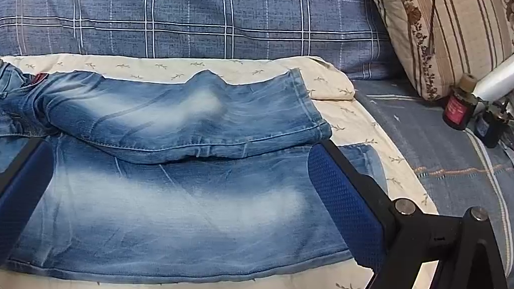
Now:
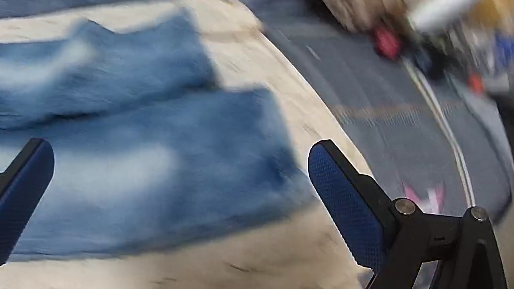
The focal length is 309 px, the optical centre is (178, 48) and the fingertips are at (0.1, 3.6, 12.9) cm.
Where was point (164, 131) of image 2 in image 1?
[291, 178]
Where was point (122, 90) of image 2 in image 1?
[248, 139]
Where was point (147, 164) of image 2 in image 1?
[278, 205]
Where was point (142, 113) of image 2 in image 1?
[265, 161]
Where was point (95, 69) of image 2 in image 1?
[221, 118]
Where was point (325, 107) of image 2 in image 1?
[407, 164]
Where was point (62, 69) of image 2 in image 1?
[190, 114]
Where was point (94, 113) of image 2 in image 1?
[224, 157]
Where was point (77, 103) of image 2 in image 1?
[209, 147]
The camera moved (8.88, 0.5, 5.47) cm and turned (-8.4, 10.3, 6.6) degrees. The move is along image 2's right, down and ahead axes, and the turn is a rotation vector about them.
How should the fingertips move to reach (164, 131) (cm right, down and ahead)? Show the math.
Same point in image 1: (291, 178)
Lens distortion: too large to triangulate
Estimated depth: about 27.6 cm
Right of the camera: about -1.3 cm
Down from the camera: about 7.7 cm
From the fingertips = (right, down, depth) - fingertips = (-1.3, 7.7, 27.6) - (0.1, 3.6, 12.9) = (-1.4, 4.1, 14.7) cm
Between the fingers? no
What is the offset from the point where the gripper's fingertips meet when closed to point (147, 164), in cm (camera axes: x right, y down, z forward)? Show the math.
Same point in image 1: (278, 205)
Lens distortion: too large to triangulate
Estimated depth: about 25.7 cm
Right of the camera: about -2.8 cm
Down from the camera: about 10.2 cm
From the fingertips = (right, down, depth) - fingertips = (-2.8, 10.2, 25.7) - (0.1, 3.6, 12.9) = (-2.9, 6.6, 12.8) cm
Between the fingers? no
